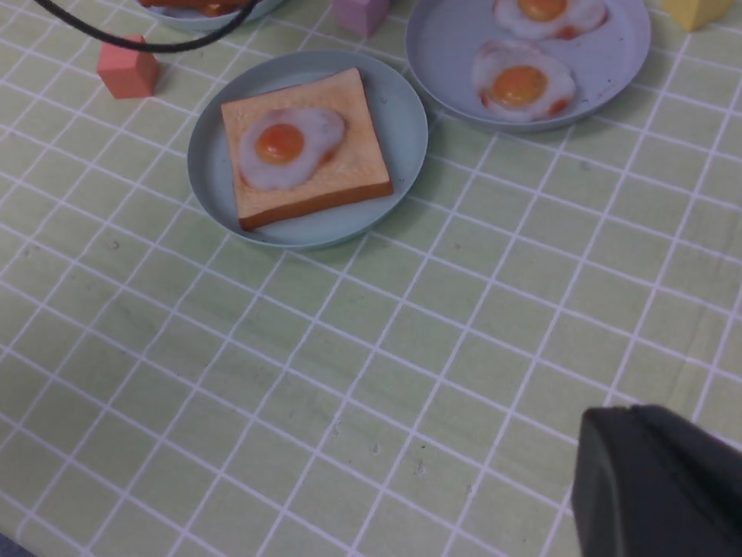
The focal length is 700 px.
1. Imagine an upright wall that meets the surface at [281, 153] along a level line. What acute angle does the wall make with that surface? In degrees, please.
78
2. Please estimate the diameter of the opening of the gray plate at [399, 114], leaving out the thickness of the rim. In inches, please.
6.8
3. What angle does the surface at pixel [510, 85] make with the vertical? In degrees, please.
81
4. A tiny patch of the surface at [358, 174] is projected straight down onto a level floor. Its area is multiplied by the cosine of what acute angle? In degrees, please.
1
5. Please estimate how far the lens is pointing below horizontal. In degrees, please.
61
